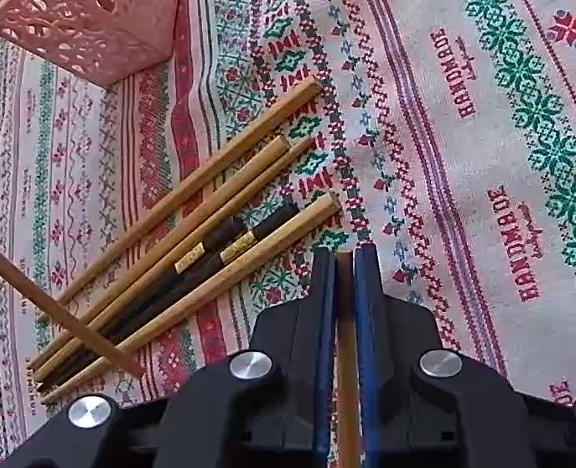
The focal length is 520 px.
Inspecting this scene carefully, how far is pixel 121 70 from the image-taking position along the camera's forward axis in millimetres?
299

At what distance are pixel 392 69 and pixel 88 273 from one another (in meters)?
0.203

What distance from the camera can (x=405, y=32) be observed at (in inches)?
7.89

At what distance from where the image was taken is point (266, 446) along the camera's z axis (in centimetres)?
6.8

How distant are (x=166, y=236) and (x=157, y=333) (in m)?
0.049

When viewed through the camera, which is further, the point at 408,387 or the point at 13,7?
the point at 13,7

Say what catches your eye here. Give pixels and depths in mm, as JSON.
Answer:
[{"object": "loose chopsticks", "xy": [204, 239], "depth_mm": 238}]

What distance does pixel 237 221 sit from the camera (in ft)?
0.758

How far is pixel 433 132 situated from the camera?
0.187m

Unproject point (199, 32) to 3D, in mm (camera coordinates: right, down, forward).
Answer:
(-52, -112, 276)

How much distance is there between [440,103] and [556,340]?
98 millimetres

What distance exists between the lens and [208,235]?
238 mm

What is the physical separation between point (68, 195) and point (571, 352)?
0.978 feet

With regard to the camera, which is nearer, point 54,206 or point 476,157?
point 476,157

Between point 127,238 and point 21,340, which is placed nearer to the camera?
point 127,238

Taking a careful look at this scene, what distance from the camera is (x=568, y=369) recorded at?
5.74 inches

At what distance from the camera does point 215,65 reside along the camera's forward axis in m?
0.258

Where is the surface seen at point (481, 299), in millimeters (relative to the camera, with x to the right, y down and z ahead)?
(65, 24, 168)
